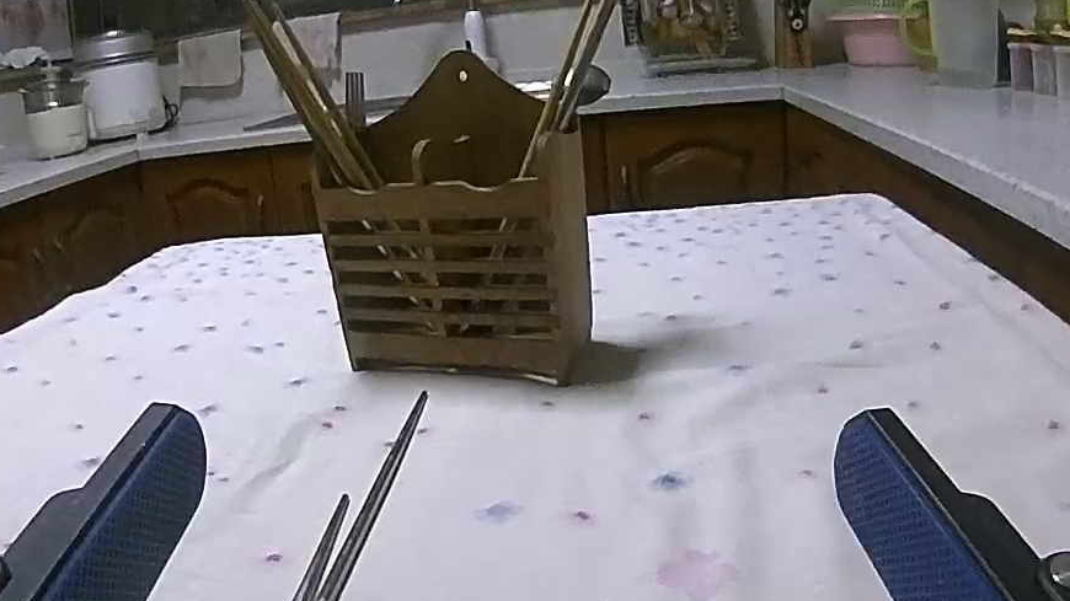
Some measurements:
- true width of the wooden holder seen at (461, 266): 0.154 m
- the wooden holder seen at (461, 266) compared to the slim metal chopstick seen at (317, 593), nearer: the slim metal chopstick
